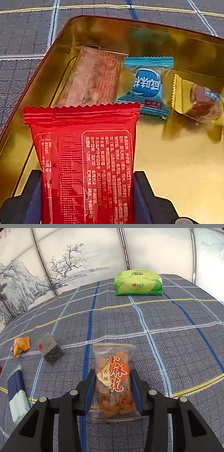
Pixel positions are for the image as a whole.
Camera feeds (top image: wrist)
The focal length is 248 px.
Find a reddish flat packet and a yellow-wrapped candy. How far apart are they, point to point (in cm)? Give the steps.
Reddish flat packet: pixel (96, 76), depth ≈ 20.4 cm
Yellow-wrapped candy: pixel (200, 102), depth ≈ 18.2 cm
Gap in the image plane ≈ 8.5 cm
Depth gap = 20.4 - 18.2 = 2.2 cm
Distance = sqrt(gap in the image plane^2 + depth gap^2) = sqrt(8.5^2 + 2.2^2) = 8.8 cm
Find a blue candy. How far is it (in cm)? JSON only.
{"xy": [146, 87], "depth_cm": 19.1}
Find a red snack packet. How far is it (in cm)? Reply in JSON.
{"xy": [90, 202], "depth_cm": 10.3}
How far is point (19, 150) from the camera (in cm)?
15.3
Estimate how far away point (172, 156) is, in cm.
18.1
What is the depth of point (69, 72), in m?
0.207
